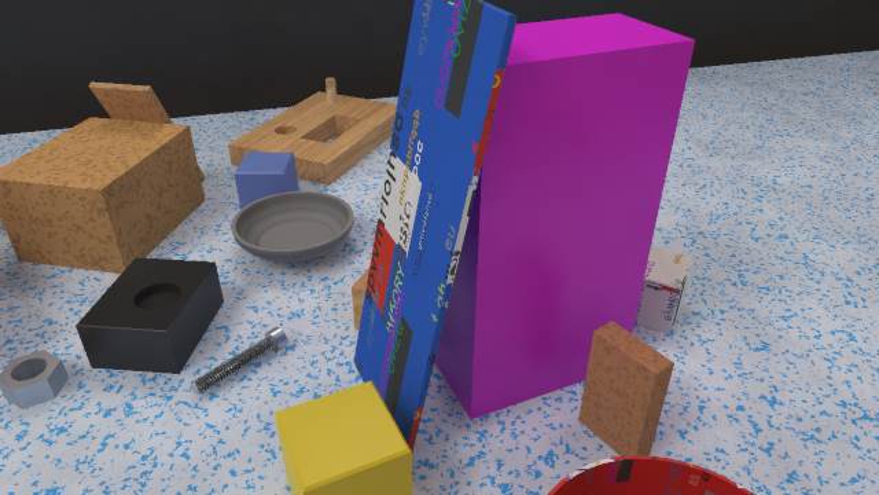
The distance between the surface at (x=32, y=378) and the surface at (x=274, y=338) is 12 cm.
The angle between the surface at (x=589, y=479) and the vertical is 0 deg.
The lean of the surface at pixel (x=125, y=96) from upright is 24 deg.
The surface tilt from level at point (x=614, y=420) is 90 deg.
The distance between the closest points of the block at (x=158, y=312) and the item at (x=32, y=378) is 1 cm.
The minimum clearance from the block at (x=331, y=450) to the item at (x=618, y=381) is 10 cm.
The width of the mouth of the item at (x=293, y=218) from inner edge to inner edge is 8 cm.
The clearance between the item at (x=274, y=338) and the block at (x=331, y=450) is 7 cm.
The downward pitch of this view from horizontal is 33 deg.
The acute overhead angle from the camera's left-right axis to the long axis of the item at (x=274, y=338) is 49 deg.
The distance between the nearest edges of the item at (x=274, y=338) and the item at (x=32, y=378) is 7 cm.
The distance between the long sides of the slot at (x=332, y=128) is 3 cm.
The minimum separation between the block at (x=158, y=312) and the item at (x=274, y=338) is 2 cm.
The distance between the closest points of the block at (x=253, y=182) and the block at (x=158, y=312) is 10 cm.
